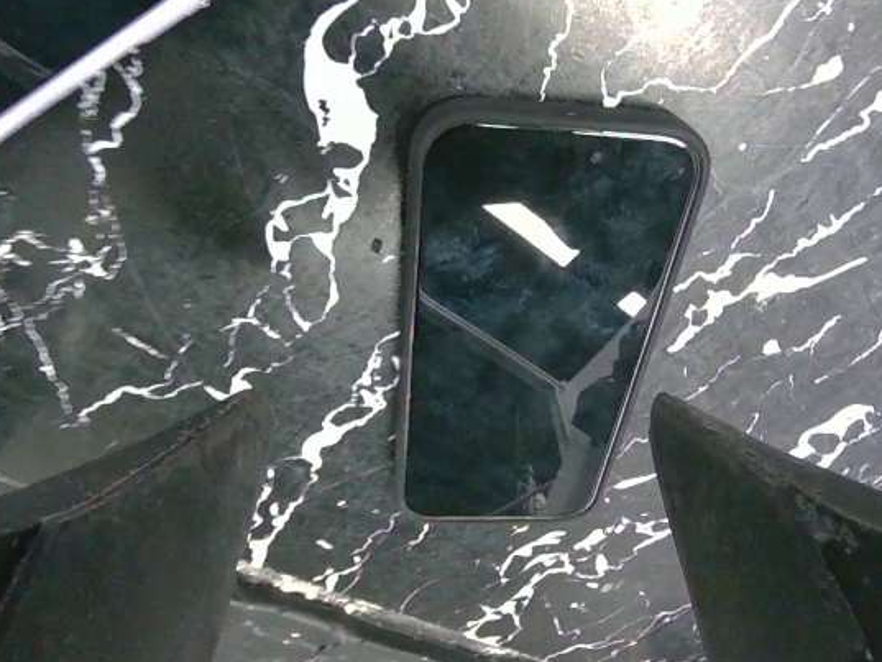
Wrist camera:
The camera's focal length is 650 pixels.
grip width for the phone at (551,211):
7 cm.
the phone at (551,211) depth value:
16 cm.
